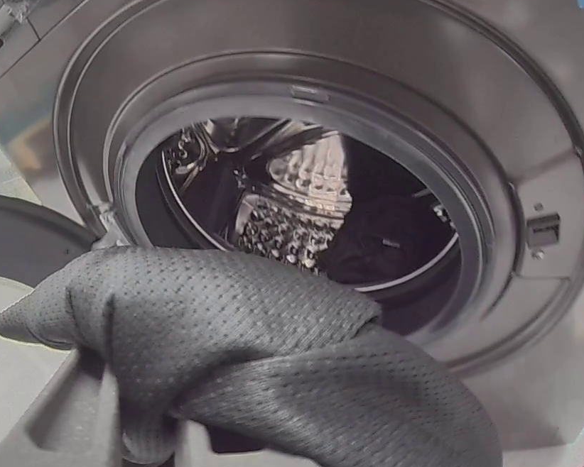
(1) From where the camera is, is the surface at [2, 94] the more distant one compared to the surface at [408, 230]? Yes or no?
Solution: no
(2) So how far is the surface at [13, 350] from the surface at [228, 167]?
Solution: about 17.8 inches
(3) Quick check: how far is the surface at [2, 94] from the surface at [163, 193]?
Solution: about 8.0 inches
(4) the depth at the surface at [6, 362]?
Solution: about 12.6 inches
